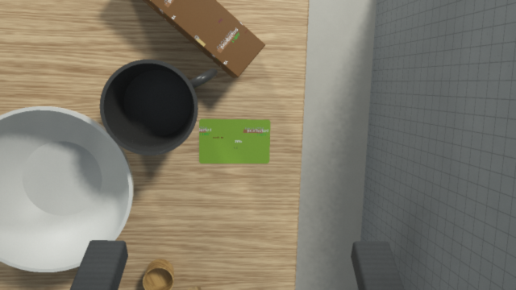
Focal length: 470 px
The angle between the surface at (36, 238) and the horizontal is 49 degrees.
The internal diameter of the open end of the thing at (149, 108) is 84 mm.
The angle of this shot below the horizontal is 79 degrees.
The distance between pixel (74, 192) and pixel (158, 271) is 137 mm.
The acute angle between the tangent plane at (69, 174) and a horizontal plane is 0 degrees.
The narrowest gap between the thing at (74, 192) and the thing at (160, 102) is 10 mm.
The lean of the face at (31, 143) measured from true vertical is 57 degrees.
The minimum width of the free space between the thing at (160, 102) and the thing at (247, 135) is 11 mm.
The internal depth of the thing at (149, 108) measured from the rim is 103 mm.
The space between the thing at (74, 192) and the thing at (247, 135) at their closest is 85 mm.
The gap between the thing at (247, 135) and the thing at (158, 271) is 127 mm.
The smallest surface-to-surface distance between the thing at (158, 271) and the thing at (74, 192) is 62 mm.
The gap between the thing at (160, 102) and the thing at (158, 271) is 147 mm.
